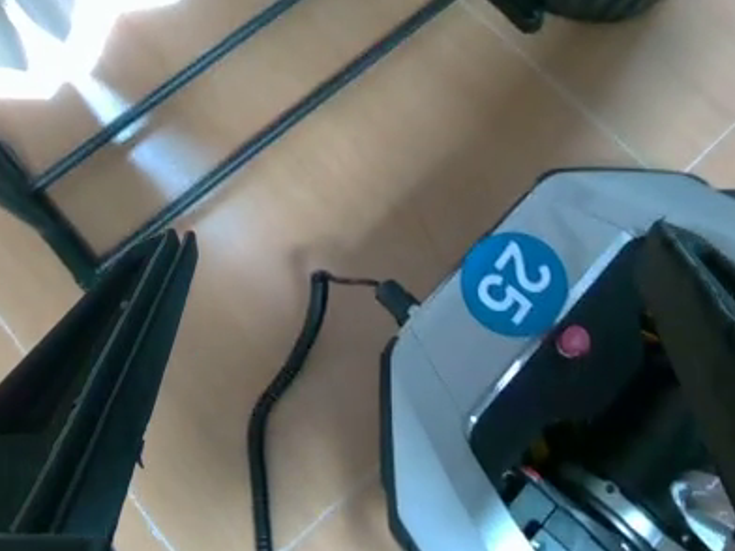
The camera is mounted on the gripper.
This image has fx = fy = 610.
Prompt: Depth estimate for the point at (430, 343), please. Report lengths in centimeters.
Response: About 56.9 cm from the camera.

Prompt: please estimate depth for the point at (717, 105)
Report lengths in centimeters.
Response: Looks like 91.3 cm.

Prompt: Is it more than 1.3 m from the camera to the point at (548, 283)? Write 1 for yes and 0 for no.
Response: 0

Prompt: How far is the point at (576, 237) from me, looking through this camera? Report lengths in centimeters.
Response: That's 58.4 cm.

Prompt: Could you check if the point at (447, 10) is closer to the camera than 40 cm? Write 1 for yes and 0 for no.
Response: 0

